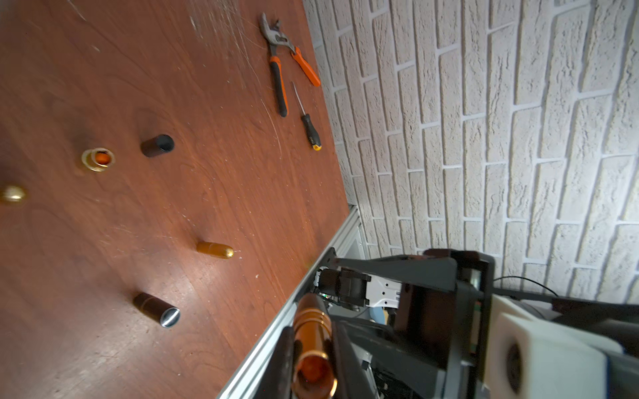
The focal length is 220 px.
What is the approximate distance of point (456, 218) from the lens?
0.653 m

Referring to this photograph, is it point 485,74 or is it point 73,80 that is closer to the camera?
point 73,80

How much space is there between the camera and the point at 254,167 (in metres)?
0.429

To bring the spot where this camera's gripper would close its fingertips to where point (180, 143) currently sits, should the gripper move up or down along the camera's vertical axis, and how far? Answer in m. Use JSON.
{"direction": "up", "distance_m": 0.133}

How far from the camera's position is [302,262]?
553 millimetres

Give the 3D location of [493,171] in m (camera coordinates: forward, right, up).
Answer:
(0.554, 0.443, 0.079)

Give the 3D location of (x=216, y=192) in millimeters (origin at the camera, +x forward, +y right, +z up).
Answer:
(366, -160, 21)

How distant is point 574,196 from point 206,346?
2.609 feet

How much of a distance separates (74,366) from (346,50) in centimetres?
73.8

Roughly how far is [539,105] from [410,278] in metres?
0.561

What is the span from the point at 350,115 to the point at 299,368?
2.232 ft

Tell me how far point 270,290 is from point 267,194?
188mm

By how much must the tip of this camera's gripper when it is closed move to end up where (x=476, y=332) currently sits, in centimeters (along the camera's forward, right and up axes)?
(4.2, 10.0, -2.2)

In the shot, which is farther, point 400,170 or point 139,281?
point 400,170

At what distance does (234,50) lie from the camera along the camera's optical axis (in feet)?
1.282

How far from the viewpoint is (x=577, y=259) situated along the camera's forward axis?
545 mm

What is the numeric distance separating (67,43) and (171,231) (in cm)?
21.6

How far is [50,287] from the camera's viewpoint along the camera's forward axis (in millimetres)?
221

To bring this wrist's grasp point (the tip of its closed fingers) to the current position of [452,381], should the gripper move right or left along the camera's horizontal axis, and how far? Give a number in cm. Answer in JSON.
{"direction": "right", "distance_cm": 8.0}

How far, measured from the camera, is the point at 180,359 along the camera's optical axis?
0.321 metres

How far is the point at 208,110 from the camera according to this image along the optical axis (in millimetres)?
354

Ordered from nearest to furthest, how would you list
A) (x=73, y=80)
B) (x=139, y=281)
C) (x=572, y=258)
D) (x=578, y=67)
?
(x=73, y=80) → (x=139, y=281) → (x=578, y=67) → (x=572, y=258)

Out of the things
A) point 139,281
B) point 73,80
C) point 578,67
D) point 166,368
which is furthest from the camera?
point 578,67

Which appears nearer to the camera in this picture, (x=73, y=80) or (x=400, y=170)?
(x=73, y=80)

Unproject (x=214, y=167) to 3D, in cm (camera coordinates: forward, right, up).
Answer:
(36.4, -16.2, 5.7)

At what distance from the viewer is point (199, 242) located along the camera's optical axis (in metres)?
0.343

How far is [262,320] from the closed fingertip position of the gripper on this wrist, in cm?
40.1
